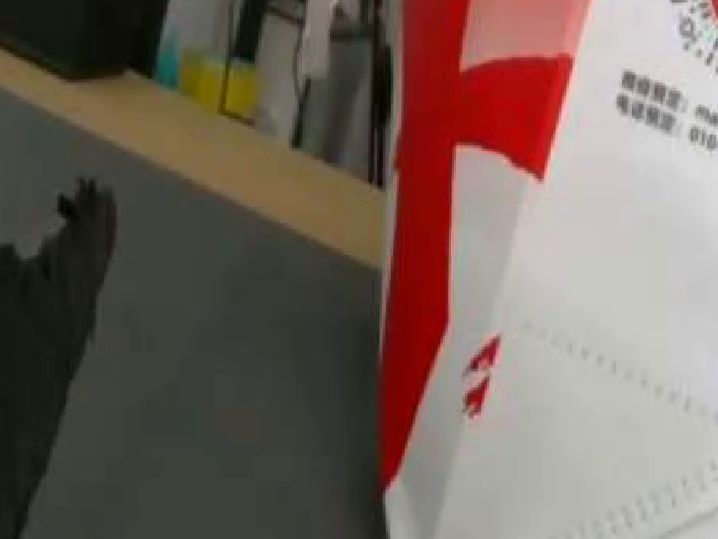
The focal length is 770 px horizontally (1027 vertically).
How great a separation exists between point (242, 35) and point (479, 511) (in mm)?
1370

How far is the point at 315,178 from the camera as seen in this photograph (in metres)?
0.739

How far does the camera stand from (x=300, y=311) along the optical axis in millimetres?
477

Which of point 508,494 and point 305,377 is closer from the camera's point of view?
point 508,494

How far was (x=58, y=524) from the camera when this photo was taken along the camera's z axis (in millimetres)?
257

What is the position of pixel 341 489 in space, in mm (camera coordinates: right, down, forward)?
(-8, 73, 341)

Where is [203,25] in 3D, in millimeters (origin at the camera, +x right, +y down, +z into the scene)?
(-275, -324, 1328)

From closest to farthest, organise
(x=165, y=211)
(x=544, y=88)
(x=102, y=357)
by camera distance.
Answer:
(x=544, y=88), (x=102, y=357), (x=165, y=211)

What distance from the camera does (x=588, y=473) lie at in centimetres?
26.1

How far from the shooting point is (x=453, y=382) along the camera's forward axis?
0.866 feet

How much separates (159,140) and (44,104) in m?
0.092

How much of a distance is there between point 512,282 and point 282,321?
8.80 inches

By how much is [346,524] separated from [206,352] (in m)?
0.113

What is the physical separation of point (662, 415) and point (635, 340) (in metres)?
0.022

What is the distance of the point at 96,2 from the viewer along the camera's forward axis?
29.17 inches

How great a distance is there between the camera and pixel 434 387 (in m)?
0.266

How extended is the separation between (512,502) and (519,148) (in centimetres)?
9.3

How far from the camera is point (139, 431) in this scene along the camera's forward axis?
0.319 m

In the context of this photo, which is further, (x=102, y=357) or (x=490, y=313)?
(x=102, y=357)

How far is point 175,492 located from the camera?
297mm

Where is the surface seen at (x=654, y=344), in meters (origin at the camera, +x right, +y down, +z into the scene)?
(0.098, 0.019, 0.251)

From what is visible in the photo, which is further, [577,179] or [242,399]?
[242,399]

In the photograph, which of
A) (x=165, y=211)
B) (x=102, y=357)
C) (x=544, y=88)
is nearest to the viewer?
(x=544, y=88)
